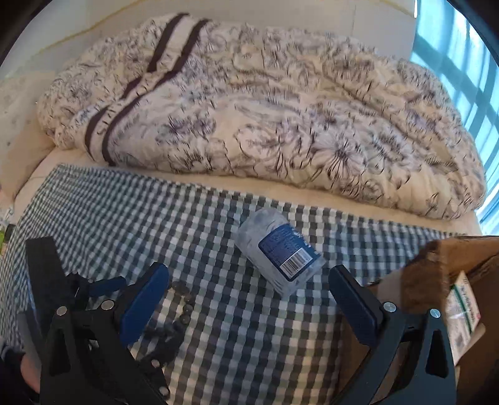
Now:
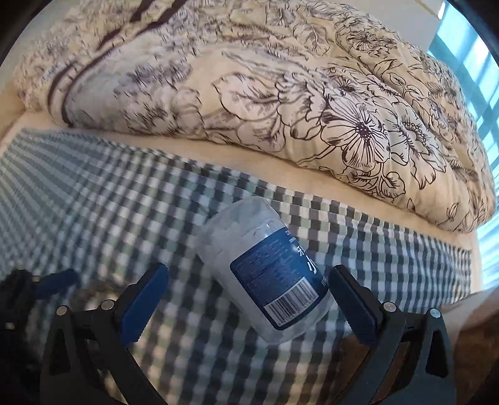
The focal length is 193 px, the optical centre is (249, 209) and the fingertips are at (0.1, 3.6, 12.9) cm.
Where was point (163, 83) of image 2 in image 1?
[196, 134]
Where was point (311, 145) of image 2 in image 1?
[304, 171]
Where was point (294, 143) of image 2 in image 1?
[293, 172]
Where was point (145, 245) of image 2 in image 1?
[197, 248]
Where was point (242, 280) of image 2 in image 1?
[265, 252]
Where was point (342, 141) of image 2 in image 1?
[326, 165]
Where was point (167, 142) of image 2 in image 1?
[203, 178]
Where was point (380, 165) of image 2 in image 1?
[358, 177]
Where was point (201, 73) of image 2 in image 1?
[223, 126]
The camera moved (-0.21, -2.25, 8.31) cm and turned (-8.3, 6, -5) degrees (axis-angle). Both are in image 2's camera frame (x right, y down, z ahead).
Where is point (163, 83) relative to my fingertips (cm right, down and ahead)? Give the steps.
Same point in image 1: (196, 134)
Lens distortion: too large to triangulate
Estimated depth ≈ 16.6 cm
Right of the camera ≈ -9.6 cm
Down from the camera ≈ -14.1 cm
From the fingertips = (right, down, depth) - fingertips = (-9.6, -14.1, 16.6) - (0.1, 3.6, 12.9) = (-9.7, -17.7, 3.7) cm
Between the fingers? no
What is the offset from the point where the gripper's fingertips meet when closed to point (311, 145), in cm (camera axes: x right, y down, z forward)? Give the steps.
Same point in image 1: (304, 171)
Lens distortion: small
Corrected for the turn = (304, 171) rotated by (8.3, -6, 5) degrees = (289, 146)
Shift in x = 289 - 311 = -22 px
Pixels from centre = 289 - 249 = 40 px
Depth = (focal length × move right - pixels from centre × move ahead) / shift = (193 × (-0.21) - 40 × 8.31) / (-22) = (-40.53 - 332.4) / (-22) = -372.93 / (-22) = 17.0 cm
Right of the camera ≈ 5.9 cm
Down from the camera ≈ -6.1 cm
From the fingertips = (right, down, depth) - fingertips = (5.9, -6.1, 17.0) - (0.1, 3.6, 12.9) = (5.8, -9.7, 4.1) cm
Between the fingers? no
